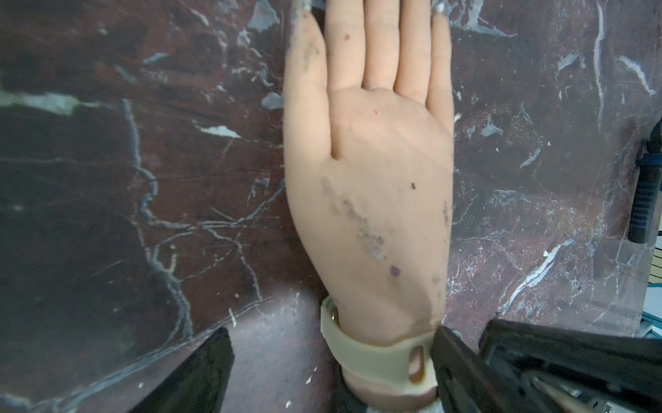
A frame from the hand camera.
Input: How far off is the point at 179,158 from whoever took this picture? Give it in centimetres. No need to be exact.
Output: About 9 centimetres from the camera.
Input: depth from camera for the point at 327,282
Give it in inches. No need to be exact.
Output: Looks like 4 inches.
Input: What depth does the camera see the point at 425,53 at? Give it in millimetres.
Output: Depth: 111 millimetres.
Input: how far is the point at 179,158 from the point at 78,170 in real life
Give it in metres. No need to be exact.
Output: 0.03 metres
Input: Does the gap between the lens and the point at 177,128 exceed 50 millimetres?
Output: Yep.
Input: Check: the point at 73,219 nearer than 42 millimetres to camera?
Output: Nope.
